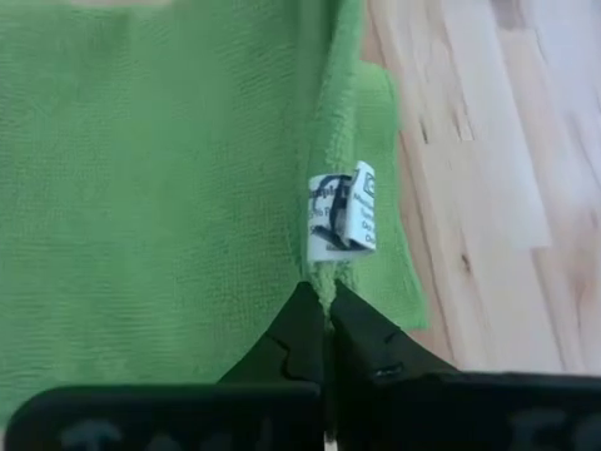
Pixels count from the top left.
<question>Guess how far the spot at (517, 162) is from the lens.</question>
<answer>27.7 cm</answer>
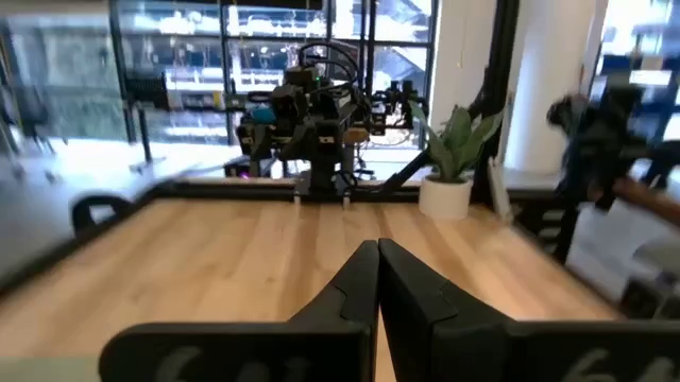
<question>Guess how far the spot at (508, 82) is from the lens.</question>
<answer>74.5 cm</answer>
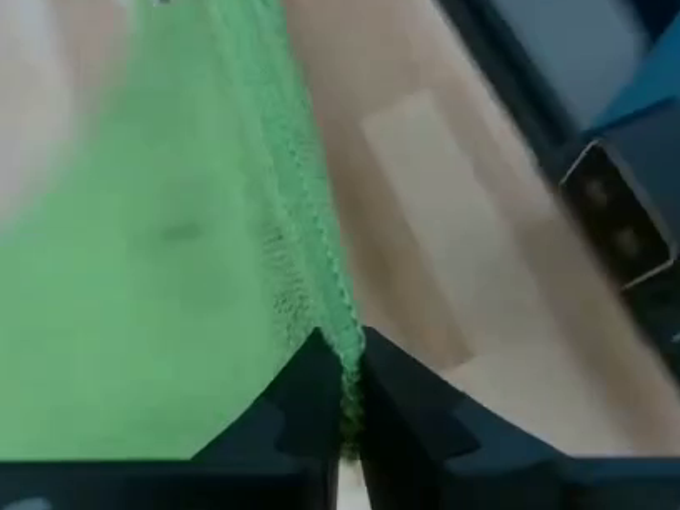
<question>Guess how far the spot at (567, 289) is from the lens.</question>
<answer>20.4 cm</answer>
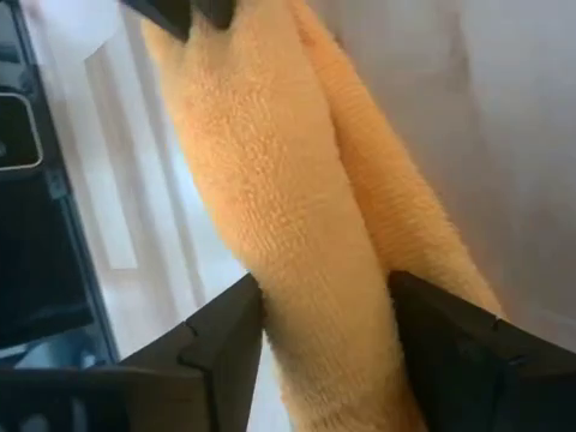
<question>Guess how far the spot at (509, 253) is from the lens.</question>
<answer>10.4 cm</answer>
